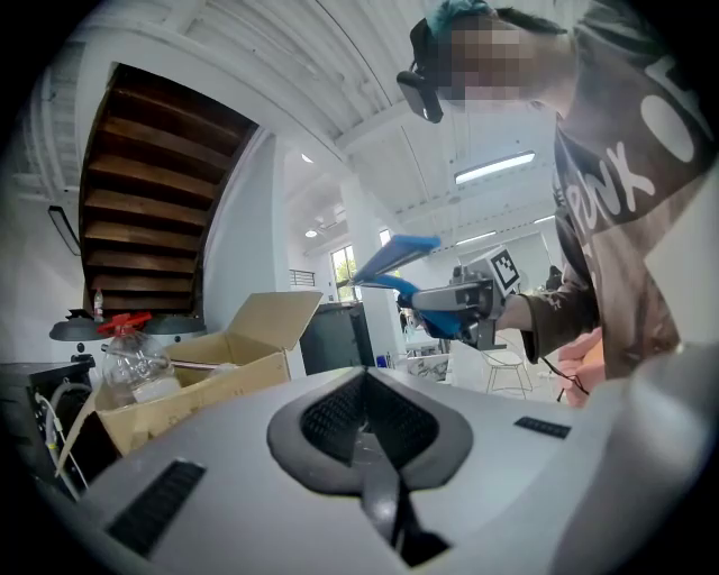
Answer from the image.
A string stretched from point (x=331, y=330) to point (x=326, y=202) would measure 2.66 m.
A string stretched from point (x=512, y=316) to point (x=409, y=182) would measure 2.63 m.
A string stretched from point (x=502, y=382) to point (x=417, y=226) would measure 3.35 m.
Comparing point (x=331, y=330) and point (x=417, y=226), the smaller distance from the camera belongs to point (x=331, y=330).
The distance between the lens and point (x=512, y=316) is 0.22 m.
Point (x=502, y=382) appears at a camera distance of 1.31 m.
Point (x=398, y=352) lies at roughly 1.38 m from the camera.
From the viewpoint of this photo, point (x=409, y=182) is 2.25 m away.
